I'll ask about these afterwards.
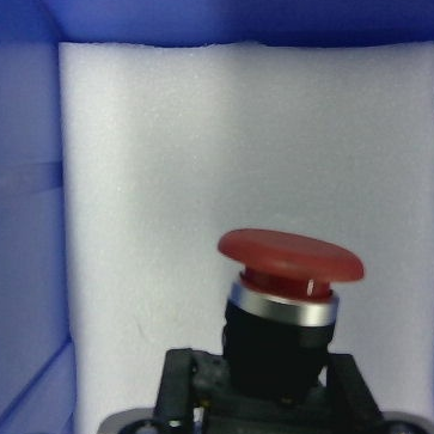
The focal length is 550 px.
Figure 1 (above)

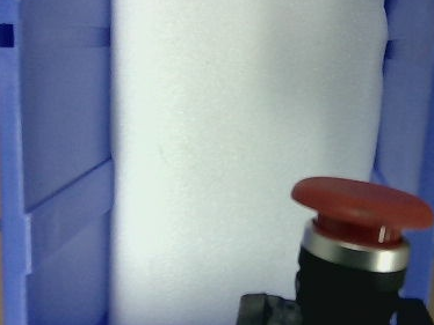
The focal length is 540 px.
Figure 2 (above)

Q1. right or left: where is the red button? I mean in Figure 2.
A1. right

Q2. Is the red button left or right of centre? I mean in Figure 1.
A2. right

